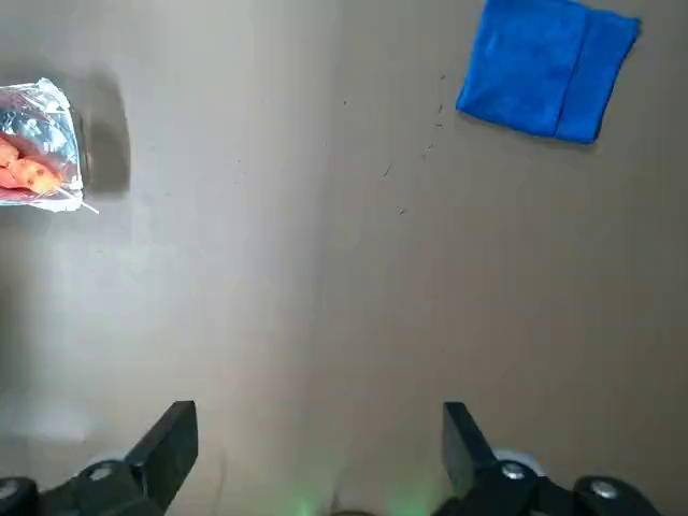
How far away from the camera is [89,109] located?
53.5cm

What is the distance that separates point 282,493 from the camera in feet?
2.21

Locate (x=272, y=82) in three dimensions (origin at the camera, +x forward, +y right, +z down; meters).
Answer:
(0.512, -0.090, -0.220)

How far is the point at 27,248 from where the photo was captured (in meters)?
0.59

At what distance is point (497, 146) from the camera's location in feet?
1.70

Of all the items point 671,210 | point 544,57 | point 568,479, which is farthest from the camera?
point 568,479

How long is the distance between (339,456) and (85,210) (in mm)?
519

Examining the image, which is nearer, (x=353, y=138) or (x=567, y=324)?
(x=353, y=138)

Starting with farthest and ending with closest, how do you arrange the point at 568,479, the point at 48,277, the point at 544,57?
the point at 568,479 > the point at 48,277 > the point at 544,57

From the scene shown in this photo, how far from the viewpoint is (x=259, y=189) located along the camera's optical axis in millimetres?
548

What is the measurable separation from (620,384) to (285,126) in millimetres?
587

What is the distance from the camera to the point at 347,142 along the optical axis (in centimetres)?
52.6

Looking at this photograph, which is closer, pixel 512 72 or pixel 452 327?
pixel 512 72

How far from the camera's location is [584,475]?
63.2 cm

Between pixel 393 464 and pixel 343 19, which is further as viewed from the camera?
pixel 393 464

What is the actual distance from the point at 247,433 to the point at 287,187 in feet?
1.27

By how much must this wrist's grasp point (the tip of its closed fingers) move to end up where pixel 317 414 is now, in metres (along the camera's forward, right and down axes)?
(0.474, -0.034, 0.180)

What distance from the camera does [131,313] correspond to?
1.983 feet

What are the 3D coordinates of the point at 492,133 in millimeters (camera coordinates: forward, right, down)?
(514, 183, -156)

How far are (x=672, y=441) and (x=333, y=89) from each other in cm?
69.4

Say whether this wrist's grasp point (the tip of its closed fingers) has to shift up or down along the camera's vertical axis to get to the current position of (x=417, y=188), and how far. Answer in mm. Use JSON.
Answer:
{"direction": "up", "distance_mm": 146}

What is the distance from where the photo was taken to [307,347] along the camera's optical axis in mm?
602

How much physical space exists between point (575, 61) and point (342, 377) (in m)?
0.51

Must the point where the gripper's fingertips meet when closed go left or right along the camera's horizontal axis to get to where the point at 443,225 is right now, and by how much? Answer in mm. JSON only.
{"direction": "right", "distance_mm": 137}

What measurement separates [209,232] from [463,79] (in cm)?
38.1

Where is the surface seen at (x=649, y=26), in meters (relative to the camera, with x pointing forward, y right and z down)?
(0.475, 0.349, -0.268)

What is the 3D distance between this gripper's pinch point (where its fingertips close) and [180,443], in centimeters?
5.2
